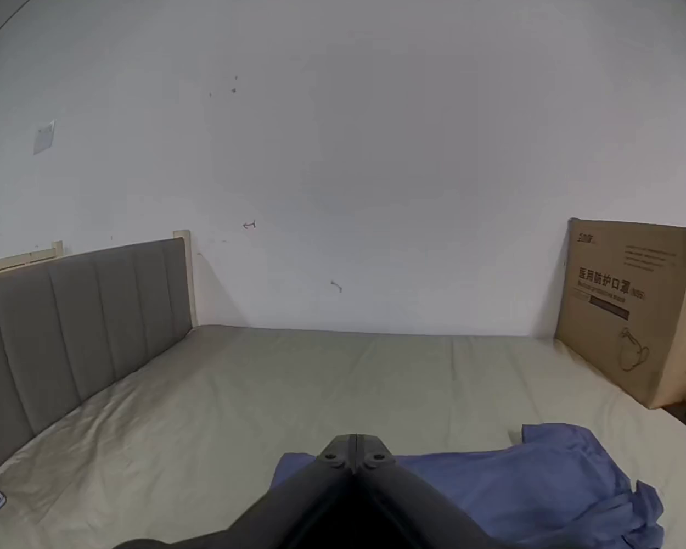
The range from the camera to the spot at (438, 309) is 112 cm.
From the lens, the spot at (449, 82) is about 97 cm away.
Of the spot at (459, 363) and the spot at (428, 202), nearest the camera position is the spot at (459, 363).
From where the picture was taken, the spot at (343, 214) is about 109 cm away.
Relative to the camera, the spot at (405, 171) sits at a depth of 105 cm.
Looking through the camera, the spot at (543, 464) is about 41 cm away.
